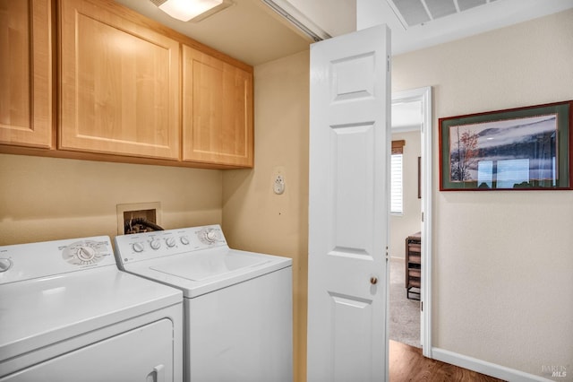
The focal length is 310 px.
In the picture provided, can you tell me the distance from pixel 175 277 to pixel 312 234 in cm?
70

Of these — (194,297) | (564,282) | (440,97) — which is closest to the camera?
(194,297)

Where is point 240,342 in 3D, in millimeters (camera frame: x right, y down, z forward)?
(-209, 684, 1399)

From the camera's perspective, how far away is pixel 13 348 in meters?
0.79

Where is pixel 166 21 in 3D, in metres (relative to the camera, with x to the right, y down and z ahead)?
(-0.60, -0.85, 1.55)

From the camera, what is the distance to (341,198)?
1551 millimetres

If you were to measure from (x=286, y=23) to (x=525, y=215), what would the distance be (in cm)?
203

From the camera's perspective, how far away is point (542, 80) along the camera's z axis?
6.83ft

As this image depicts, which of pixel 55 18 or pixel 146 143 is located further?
pixel 146 143

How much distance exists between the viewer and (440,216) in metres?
2.47

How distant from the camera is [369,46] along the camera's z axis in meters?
1.46

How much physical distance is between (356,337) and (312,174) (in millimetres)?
840

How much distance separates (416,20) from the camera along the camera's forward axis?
2215 millimetres

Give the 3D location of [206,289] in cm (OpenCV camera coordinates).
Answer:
(-33, 40, 126)

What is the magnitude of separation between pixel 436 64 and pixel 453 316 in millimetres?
1999

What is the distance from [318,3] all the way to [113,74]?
1.02 m

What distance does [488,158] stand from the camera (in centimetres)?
228

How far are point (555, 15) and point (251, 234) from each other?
8.18ft

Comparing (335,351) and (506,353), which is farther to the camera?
(506,353)

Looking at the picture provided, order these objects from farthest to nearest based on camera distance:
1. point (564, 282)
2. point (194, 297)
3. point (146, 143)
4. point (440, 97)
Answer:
point (440, 97)
point (564, 282)
point (146, 143)
point (194, 297)

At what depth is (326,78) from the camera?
5.23ft

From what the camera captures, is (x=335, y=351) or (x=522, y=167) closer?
(x=335, y=351)

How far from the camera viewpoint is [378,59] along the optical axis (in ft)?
4.71
